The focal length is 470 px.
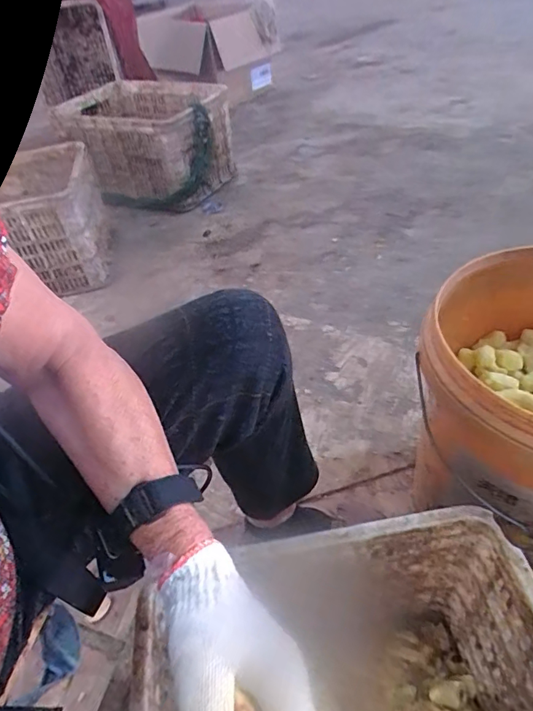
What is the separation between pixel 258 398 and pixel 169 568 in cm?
15.3

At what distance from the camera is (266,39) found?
1931 millimetres

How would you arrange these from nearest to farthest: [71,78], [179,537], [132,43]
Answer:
[179,537]
[132,43]
[71,78]

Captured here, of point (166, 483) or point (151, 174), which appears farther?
point (151, 174)

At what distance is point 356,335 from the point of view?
41.02 inches

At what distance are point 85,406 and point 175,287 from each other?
101.3cm

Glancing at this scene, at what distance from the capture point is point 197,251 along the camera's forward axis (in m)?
1.39

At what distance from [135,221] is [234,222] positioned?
35.8cm

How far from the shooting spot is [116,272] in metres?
1.36

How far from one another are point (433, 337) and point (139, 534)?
1.147ft

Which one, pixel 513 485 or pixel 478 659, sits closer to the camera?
pixel 513 485

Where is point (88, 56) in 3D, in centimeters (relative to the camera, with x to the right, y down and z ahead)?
(-71.7, -120.4, 190.2)

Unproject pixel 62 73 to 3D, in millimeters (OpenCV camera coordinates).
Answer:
(-850, -1175, 1964)

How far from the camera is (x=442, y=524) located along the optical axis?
46.1 cm

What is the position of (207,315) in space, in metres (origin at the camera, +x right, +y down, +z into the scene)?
(-0.051, -0.035, 0.406)

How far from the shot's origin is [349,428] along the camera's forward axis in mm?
873

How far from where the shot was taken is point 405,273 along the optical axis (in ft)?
3.93

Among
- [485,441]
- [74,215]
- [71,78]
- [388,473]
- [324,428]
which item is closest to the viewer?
[485,441]

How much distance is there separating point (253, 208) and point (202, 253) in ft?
0.92

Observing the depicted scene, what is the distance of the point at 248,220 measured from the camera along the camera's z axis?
4.881 ft

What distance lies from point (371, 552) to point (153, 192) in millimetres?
1358

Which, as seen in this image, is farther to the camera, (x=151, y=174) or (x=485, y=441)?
(x=151, y=174)

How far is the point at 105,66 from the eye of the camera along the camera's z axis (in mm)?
1902
